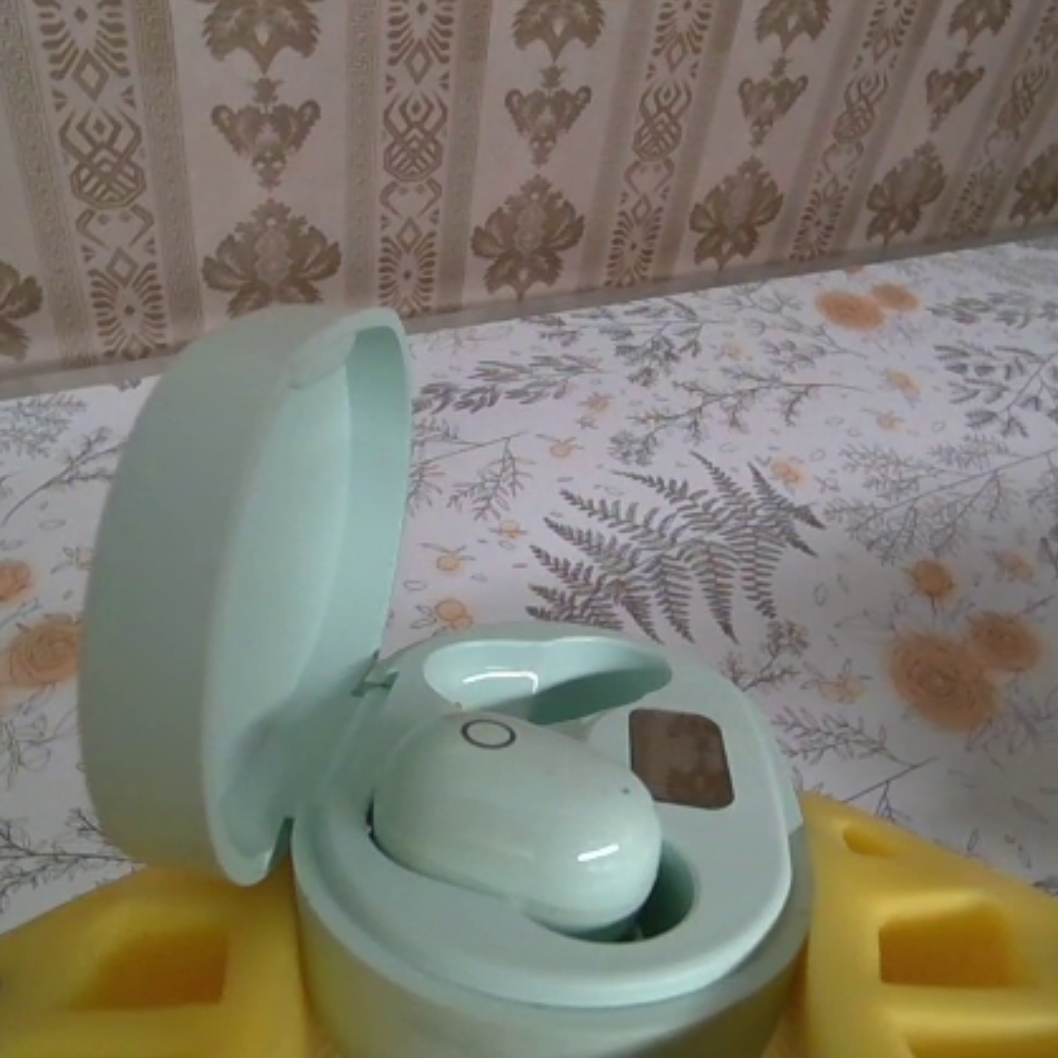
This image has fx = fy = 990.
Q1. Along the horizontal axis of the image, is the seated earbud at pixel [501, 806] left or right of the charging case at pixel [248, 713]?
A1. right

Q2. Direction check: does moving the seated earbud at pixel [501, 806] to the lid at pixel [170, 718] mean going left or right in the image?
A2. left

